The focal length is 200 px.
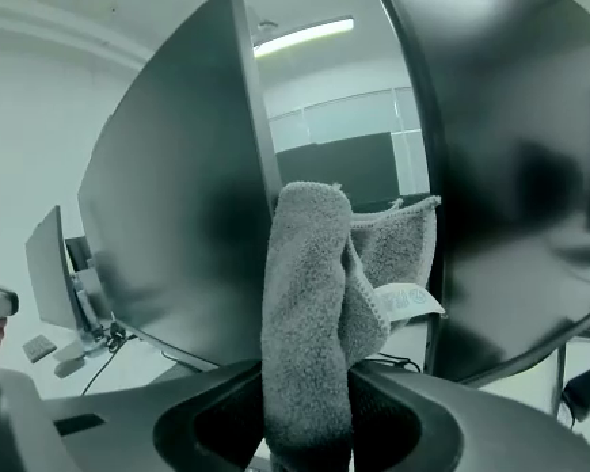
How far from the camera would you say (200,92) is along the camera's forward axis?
11.8 cm

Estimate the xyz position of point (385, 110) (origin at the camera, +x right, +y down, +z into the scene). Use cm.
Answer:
(110.5, -159.4, 225.4)

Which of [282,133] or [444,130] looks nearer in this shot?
[444,130]

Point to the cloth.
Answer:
[305,322]

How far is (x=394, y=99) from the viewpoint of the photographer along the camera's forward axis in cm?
220.0

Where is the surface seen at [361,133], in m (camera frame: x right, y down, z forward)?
(0.816, -1.303, 2.399)

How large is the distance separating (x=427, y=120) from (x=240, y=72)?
0.112 meters

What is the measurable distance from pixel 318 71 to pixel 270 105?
31.03 inches

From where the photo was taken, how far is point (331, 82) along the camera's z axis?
2.379 metres

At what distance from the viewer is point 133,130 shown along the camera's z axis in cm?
16.0

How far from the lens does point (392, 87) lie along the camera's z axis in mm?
2172

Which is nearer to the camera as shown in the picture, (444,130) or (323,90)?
(444,130)

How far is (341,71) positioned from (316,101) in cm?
52.9

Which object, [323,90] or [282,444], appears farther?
[323,90]

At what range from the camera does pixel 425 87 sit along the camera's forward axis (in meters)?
0.077

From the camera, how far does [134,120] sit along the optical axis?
0.152 m

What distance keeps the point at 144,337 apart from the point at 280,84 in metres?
3.233

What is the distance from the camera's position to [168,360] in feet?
1.298
